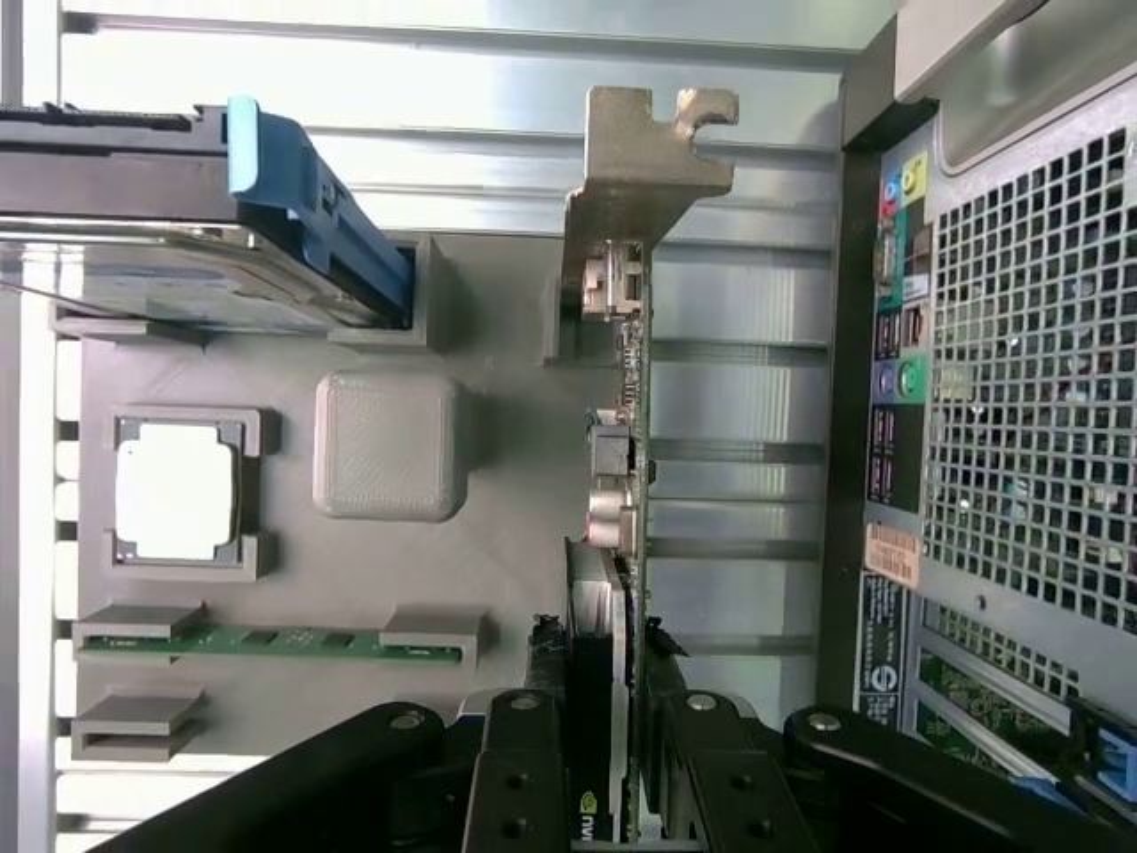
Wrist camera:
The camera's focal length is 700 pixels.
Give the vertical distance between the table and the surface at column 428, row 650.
It's 23 mm up.

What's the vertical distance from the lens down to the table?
The camera is at 278 mm.

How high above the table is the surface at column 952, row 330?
It's 66 mm up.

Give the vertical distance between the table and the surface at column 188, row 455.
It's 16 mm up.

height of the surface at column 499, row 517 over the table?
Its height is 0 mm.

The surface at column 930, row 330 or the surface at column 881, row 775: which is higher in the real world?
It's the surface at column 881, row 775.

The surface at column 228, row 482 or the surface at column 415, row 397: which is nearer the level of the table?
The surface at column 228, row 482 is lower.

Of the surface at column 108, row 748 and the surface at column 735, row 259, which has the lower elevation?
It's the surface at column 735, row 259.

